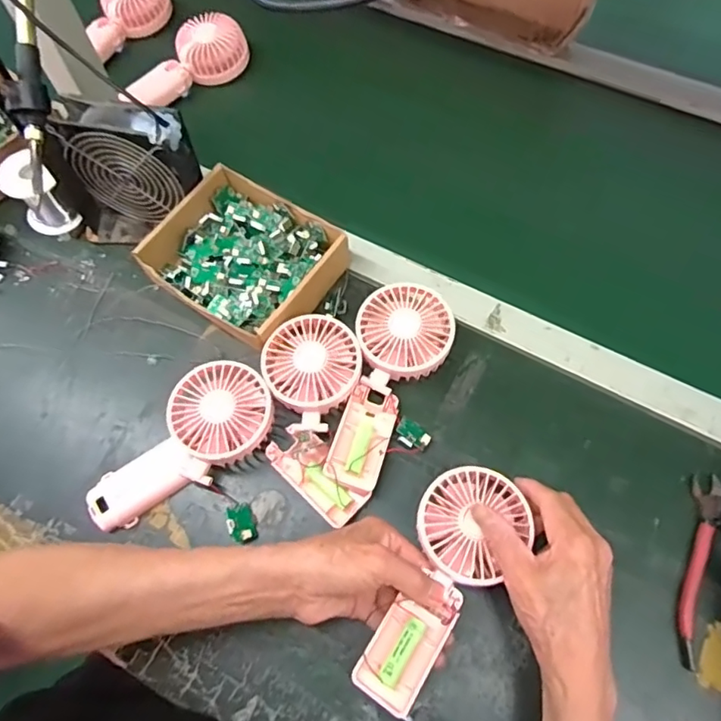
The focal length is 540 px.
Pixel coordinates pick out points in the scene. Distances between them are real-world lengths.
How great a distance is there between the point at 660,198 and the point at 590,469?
1.423ft

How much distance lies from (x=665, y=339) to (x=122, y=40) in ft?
2.667

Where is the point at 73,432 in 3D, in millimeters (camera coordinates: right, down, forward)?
(-263, 66, 497)

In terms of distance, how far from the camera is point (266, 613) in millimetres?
387

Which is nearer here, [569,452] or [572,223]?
[569,452]

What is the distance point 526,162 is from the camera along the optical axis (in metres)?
0.764

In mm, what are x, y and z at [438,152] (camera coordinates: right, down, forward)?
(112, -297, 775)

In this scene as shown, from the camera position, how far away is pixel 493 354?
0.516 m

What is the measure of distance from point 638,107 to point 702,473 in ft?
1.590

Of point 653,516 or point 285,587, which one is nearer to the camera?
point 285,587

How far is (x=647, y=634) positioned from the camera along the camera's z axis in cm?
42.0

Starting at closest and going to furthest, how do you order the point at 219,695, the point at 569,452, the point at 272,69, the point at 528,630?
the point at 528,630 → the point at 219,695 → the point at 569,452 → the point at 272,69

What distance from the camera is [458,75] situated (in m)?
0.718

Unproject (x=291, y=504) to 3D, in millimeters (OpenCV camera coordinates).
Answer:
(-60, 125, 470)

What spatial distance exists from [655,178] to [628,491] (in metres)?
0.457

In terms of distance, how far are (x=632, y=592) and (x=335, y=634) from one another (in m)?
0.238

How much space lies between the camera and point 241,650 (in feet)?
1.393

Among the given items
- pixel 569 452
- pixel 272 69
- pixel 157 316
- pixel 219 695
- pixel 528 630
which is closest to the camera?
pixel 528 630

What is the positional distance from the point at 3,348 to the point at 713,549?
664 mm

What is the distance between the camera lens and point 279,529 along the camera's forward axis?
0.462m

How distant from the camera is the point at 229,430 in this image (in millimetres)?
462

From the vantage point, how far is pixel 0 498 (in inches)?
18.73

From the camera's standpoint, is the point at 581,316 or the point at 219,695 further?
the point at 581,316
